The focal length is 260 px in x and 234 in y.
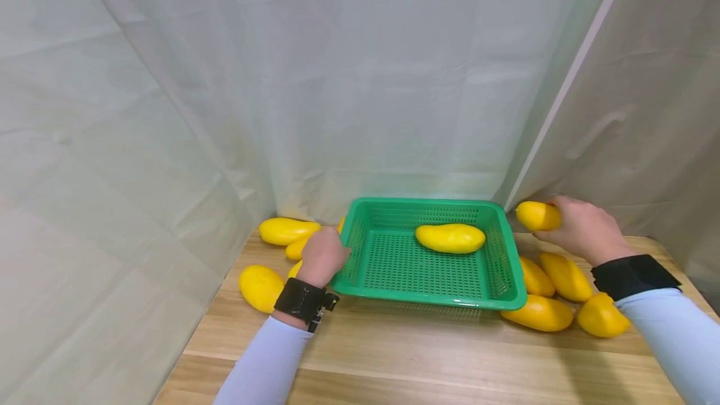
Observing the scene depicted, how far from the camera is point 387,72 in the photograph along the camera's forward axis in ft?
1.34

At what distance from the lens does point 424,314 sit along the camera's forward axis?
0.54m

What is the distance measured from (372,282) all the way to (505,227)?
1.019 feet

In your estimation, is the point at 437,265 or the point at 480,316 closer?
the point at 480,316

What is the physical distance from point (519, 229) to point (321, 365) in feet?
1.83

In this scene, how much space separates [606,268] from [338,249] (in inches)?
15.26

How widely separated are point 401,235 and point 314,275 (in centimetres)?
31.8

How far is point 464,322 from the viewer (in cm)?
52.4

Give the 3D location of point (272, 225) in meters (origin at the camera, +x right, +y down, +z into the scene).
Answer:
(-0.254, 0.063, 0.681)

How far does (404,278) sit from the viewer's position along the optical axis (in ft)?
1.95

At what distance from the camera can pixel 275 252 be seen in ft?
2.28

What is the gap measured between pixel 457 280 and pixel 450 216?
0.525 ft

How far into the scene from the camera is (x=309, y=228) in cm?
71.4

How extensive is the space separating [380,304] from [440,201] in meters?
0.29

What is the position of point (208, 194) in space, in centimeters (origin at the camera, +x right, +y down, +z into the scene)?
(-34.3, -2.1, 56.1)

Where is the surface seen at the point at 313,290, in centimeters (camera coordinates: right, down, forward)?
(-8.6, 14.4, 39.2)

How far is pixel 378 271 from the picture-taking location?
0.61m

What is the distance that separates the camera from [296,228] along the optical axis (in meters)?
0.71

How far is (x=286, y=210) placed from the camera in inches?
27.20
